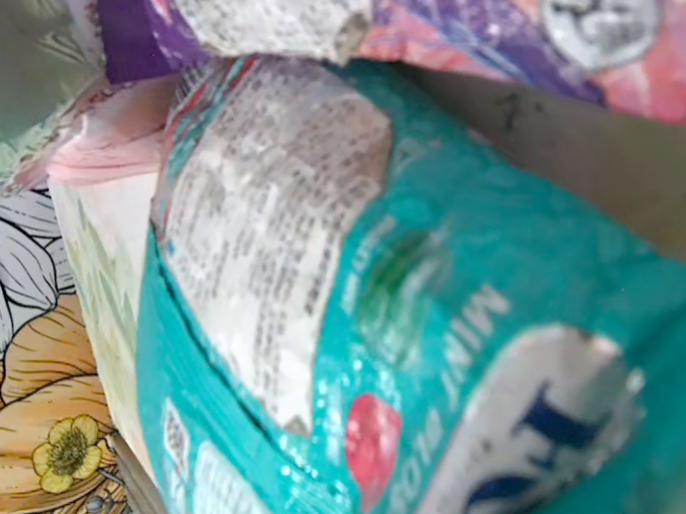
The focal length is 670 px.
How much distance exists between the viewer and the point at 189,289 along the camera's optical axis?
0.394 ft

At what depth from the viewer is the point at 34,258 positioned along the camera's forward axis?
601 millimetres

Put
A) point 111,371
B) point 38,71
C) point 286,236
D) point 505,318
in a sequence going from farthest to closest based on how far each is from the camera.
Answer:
point 111,371, point 38,71, point 286,236, point 505,318

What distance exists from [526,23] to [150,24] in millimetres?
105

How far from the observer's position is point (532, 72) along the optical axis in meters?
0.072

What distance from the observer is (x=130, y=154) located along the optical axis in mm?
179

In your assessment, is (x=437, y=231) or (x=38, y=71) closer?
(x=437, y=231)

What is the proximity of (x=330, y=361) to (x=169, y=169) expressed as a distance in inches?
2.43

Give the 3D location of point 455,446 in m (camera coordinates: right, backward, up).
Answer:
(0.012, -0.071, -0.018)

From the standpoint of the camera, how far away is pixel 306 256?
95mm

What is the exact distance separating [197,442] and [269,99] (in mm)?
57

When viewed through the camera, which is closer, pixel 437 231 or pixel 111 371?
pixel 437 231

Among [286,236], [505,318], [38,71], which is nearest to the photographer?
[505,318]

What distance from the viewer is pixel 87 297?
54.2 cm

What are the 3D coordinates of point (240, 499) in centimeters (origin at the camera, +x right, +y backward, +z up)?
(-1.6, -11.1, -3.5)

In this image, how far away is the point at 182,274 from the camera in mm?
123

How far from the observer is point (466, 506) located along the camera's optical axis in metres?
0.070

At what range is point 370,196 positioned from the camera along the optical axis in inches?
3.55

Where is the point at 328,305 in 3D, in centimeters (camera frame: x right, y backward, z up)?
(-0.2, -9.1, -0.6)
